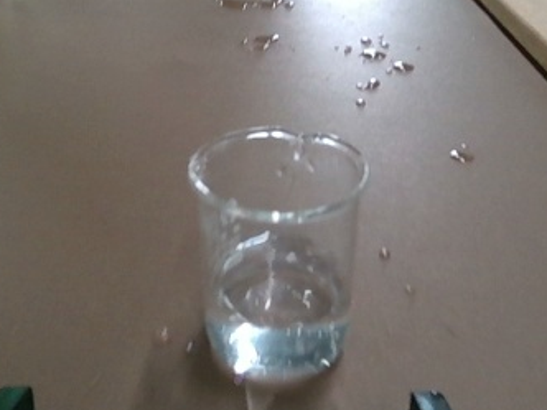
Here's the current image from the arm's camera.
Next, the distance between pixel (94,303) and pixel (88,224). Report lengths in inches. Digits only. 1.9
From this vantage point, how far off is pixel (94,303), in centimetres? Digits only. 21.4
